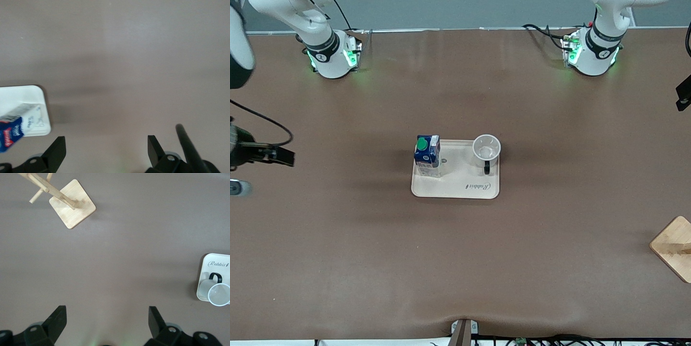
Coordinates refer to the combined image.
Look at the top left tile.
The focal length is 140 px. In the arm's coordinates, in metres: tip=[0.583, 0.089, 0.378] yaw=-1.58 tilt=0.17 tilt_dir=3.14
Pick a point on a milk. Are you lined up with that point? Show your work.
Milk: at (14, 129)
Spot straight below the gripper: (111, 74)
Gap right in the image ≈ -0.297 m
Gap up in the image ≈ -0.138 m
Image right, in the arm's axes = (cos(yaw), sin(yaw)) = (cos(-1.58), sin(-1.58)) = (-0.009, -1.000)
Image up, in the arm's axes = (-sin(yaw), cos(yaw)) = (1.000, -0.009)
Move = gap right × image right + gap up × image up = -0.297 × (-0.009, -1.000) + (-0.138) × (1.000, -0.009) = (-0.135, 0.298) m
New position = tip + move = (0.583, 0.089) + (-0.135, 0.298) = (0.448, 0.387) m
Distance to move = √((-0.135)² + 0.298²) = 0.327 m
Lined up (within 0.02 m)? 0.327 ≥ 0.02, so no
